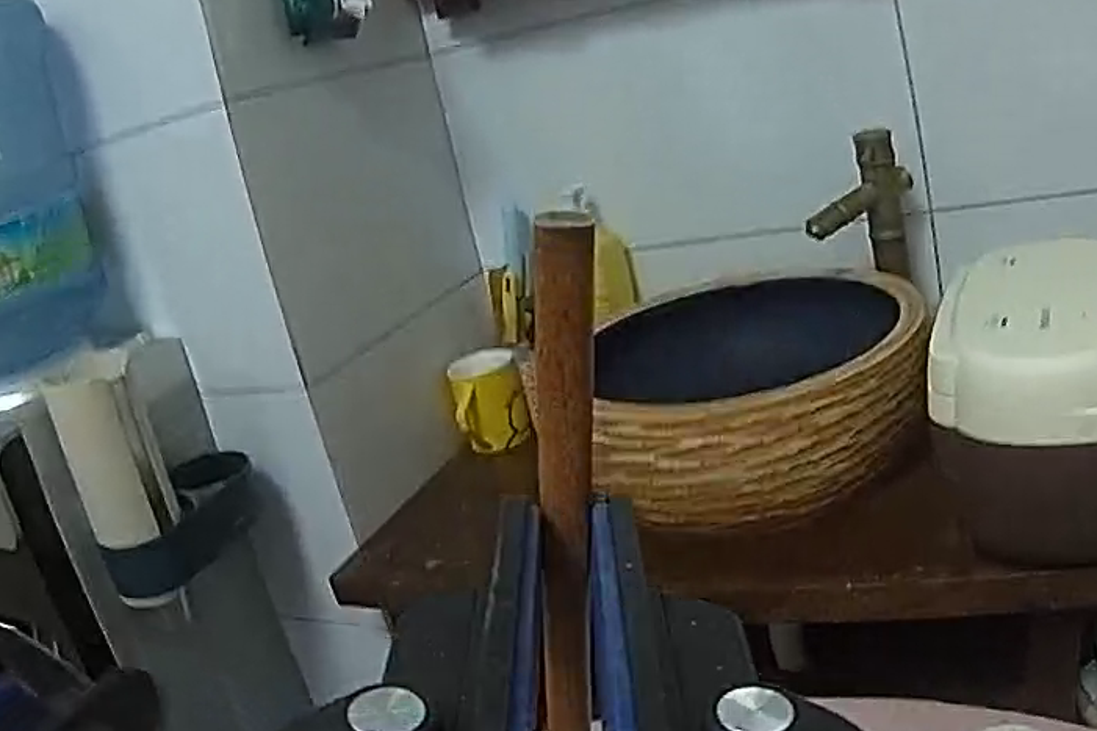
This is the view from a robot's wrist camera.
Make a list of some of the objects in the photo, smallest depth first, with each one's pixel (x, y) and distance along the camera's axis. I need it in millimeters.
woven basin: [776, 398], 767 mm
bronze faucet: [878, 196], 1006 mm
yellow mug: [490, 406], 1164 mm

